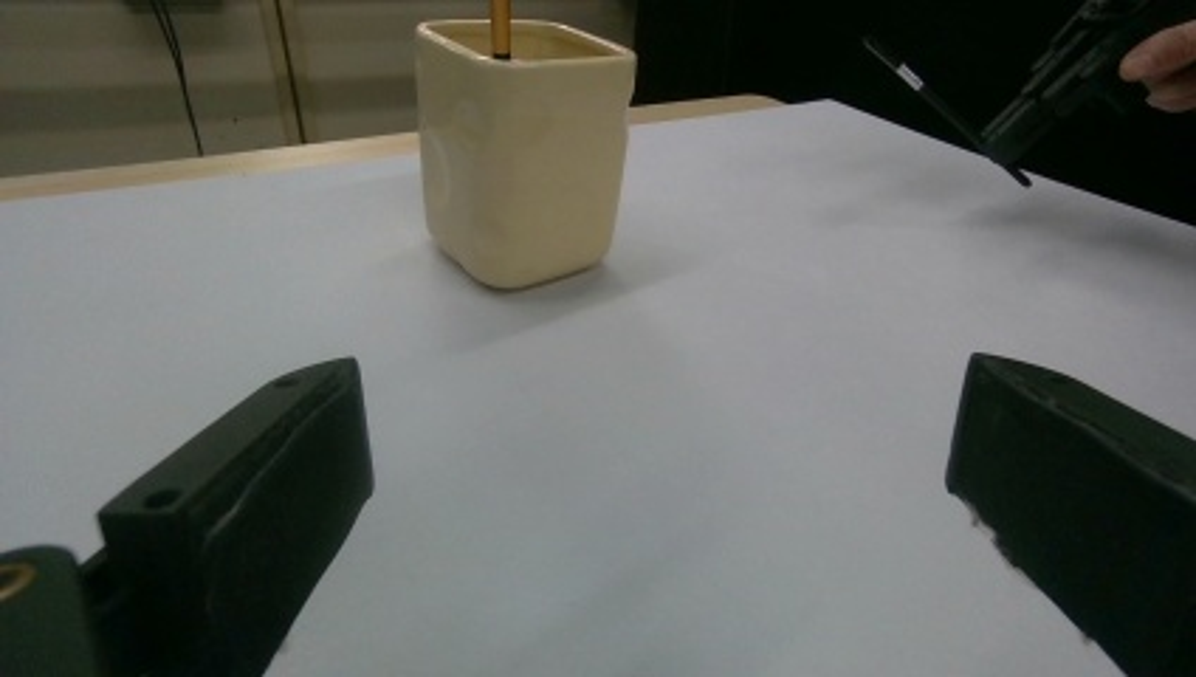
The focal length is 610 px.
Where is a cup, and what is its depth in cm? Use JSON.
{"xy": [523, 150], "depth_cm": 25.9}
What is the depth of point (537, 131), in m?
0.258
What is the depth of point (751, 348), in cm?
29.3
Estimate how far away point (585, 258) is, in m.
0.320
